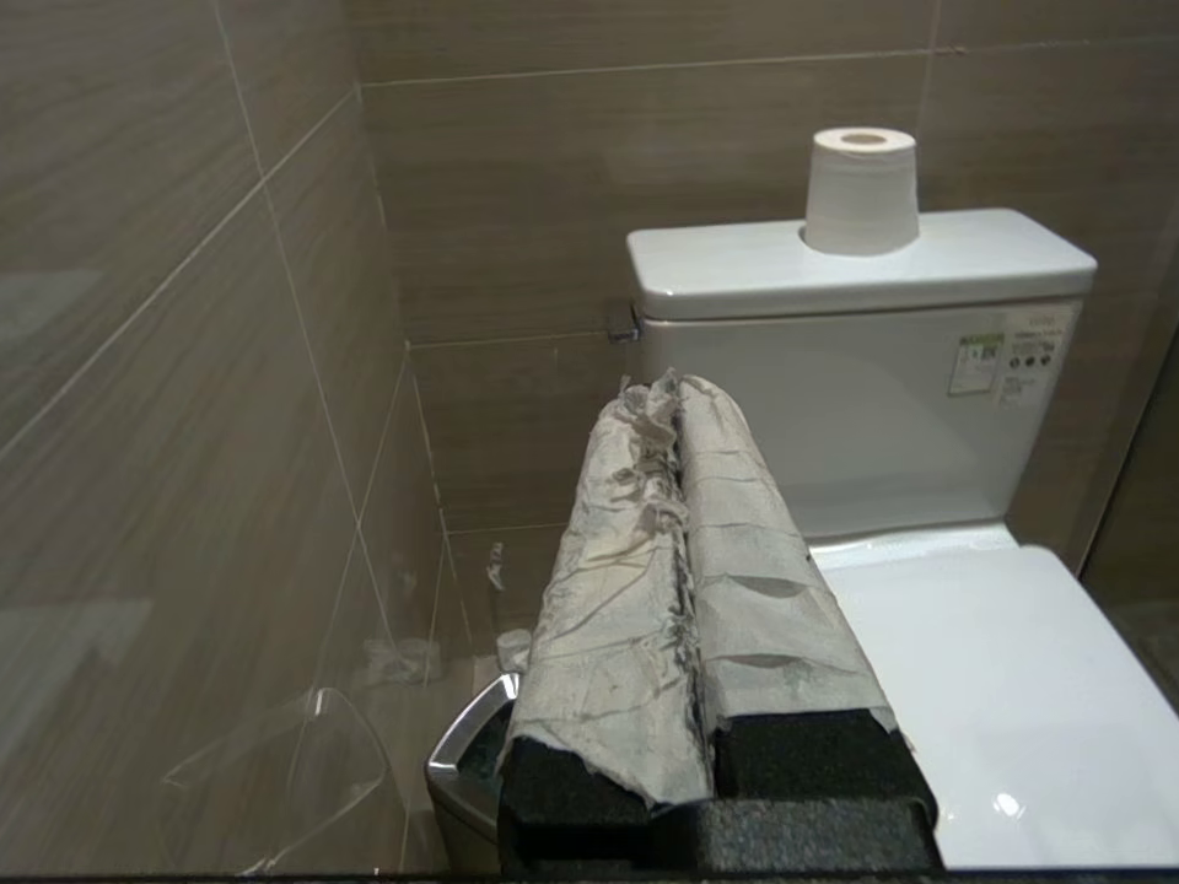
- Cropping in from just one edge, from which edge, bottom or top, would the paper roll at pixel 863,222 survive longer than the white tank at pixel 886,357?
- Bottom.
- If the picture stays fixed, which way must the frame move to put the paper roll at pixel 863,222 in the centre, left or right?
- Right.
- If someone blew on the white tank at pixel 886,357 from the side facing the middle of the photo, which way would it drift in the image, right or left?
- Right.
